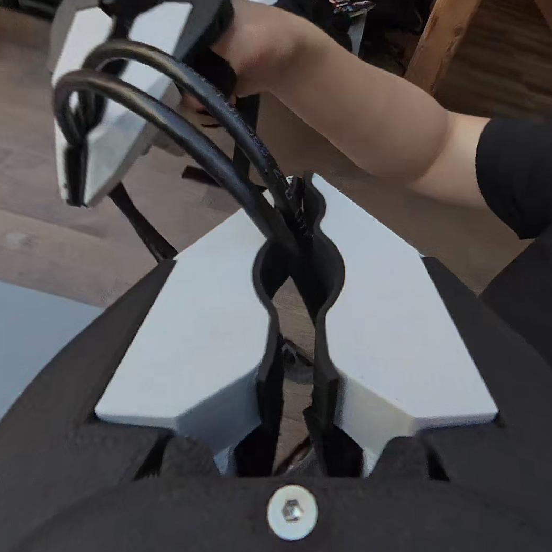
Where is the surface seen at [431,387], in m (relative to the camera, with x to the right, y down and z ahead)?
(0.025, 0.017, 0.070)

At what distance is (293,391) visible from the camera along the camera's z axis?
62.28 inches

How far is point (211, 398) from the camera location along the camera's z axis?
71 mm

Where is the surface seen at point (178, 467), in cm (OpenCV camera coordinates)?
(-1.3, 2.5, 6.3)

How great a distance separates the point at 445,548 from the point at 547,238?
399 millimetres

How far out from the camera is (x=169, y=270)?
96 millimetres

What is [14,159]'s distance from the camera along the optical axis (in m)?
1.963

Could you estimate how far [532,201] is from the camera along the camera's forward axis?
0.380 metres

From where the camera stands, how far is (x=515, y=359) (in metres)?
0.073

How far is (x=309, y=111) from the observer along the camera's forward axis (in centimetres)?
33.3

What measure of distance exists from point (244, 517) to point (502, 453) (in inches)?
1.43

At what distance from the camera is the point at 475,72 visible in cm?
345.1

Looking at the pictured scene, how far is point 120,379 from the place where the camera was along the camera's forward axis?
7.5cm

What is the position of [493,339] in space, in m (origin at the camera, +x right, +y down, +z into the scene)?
(0.040, 0.011, 0.076)

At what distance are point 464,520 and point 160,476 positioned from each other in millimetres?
39
